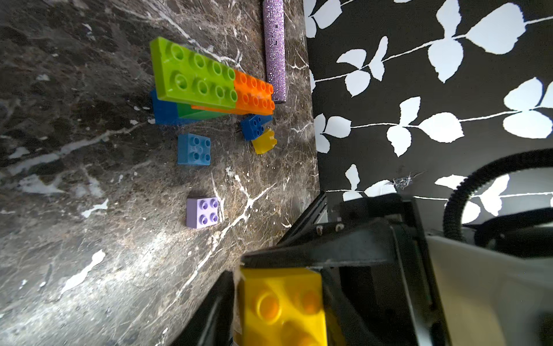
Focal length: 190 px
Q: how far are the fingertips from the marble at column 89, row 179? Use cm. Return JSON.
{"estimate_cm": 16.4}
Are the gripper fingertips closer than 20 cm to the microphone at column 274, row 45? Return JSON.
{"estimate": false}
How far forward, along the gripper's axis, is the part-built fork at column 209, row 81 from the tips of the jaws? Use cm. Return JSON.
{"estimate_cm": 9.0}
How far vertically does the part-built fork at column 209, row 81 sit from the gripper's forward line, in the gripper's own frame? Use cm. Return JSON. Use signs: + is down.
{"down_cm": -7.7}
Estimate how far the yellow brick at column 281, row 302 sits to the left or right of the gripper tips. Use cm. Return JSON. Use signs: + is right.
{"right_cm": 0.4}
To grab the part-built fork at column 209, row 81, do I steer left or right? Return JSON.
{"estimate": "left"}
